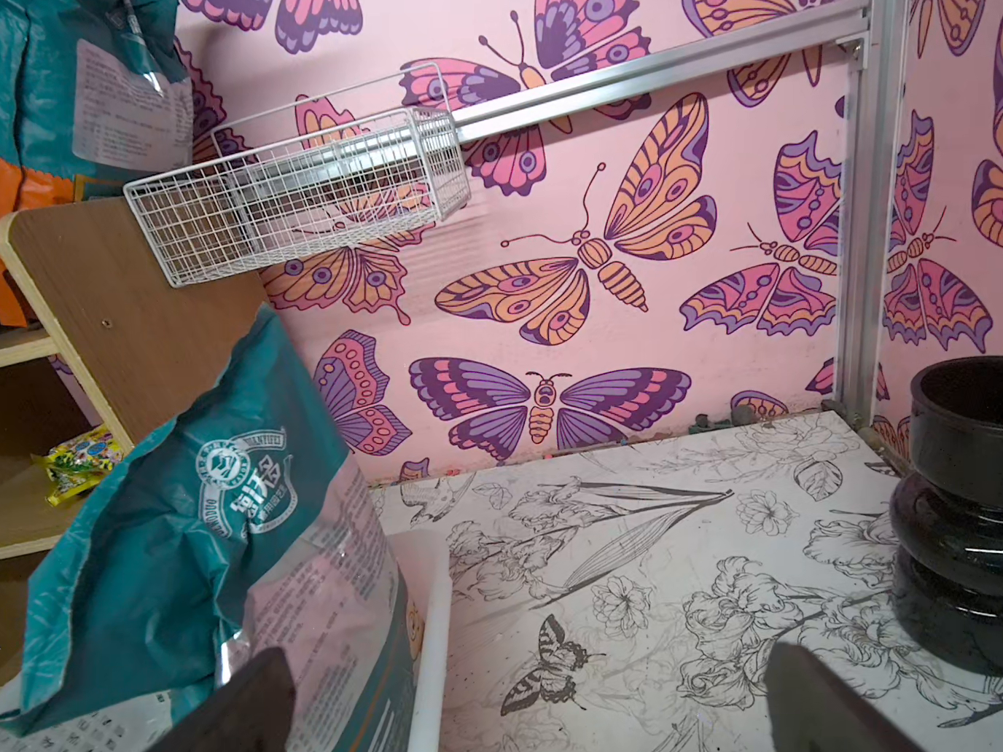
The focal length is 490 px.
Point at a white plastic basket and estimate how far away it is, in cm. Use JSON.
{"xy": [356, 181], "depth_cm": 57.0}
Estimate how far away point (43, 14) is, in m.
0.342
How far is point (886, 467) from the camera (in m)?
0.516
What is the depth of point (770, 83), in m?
0.523
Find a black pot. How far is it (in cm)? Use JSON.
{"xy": [959, 561], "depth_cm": 30.7}
